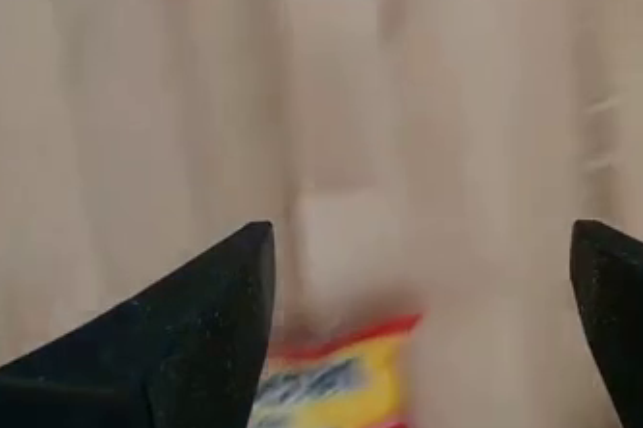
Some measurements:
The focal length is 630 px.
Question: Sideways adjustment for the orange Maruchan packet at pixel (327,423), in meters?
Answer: Approximately 0.03m left.

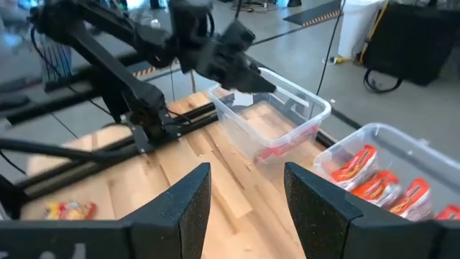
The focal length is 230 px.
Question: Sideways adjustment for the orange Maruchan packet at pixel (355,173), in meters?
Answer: Approximately 0.22m right.

